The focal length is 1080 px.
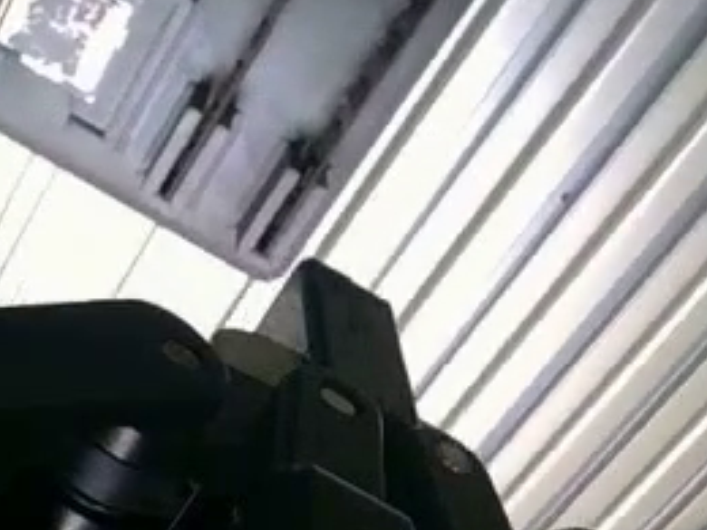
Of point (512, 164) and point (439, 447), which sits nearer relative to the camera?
point (439, 447)

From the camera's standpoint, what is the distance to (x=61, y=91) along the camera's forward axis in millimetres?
341

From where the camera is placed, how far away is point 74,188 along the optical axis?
1.206 ft

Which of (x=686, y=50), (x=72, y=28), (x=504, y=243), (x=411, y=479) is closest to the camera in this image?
(x=411, y=479)

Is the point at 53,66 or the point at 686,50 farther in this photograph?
the point at 686,50

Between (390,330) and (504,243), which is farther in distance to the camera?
(504,243)

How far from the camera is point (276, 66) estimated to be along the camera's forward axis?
345 millimetres

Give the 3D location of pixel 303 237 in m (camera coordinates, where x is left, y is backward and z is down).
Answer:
(0.018, -0.372, -0.009)

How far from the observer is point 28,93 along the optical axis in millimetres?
342

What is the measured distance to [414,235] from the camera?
14.92 inches

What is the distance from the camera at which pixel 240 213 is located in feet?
1.19

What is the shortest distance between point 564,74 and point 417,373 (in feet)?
0.39

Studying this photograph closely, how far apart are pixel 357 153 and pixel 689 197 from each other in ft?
0.38

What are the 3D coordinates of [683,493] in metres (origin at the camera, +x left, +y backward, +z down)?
(-0.131, -0.428, 0.091)

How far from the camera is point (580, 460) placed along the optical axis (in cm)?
41.9

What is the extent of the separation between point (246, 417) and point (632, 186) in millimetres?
286

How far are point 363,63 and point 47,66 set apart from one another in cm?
9.8

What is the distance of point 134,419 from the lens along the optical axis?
100 millimetres

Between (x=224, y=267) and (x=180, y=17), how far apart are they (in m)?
0.09

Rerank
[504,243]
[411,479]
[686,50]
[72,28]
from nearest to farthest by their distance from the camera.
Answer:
1. [411,479]
2. [72,28]
3. [686,50]
4. [504,243]

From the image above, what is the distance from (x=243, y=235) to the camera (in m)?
0.35

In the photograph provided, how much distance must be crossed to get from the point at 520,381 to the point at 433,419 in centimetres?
3.6

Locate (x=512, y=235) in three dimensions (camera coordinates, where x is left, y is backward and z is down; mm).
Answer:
(-55, -380, -10)
